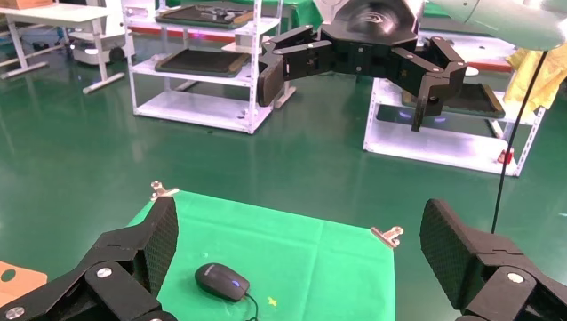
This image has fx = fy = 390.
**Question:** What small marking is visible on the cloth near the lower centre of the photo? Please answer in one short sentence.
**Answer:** There is a small yellow mark on the cloth.

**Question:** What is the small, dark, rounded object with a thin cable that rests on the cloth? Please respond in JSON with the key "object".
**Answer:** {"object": "computer mouse"}

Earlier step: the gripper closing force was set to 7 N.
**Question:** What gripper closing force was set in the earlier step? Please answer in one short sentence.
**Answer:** The gripper closing force was set to 7 N.

**Question:** quick q: the spot at (127, 115) farther from cam than the black mouse seen at (220, 281)?
**Answer:** Yes

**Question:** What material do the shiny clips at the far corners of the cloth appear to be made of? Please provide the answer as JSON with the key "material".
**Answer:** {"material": "metal"}

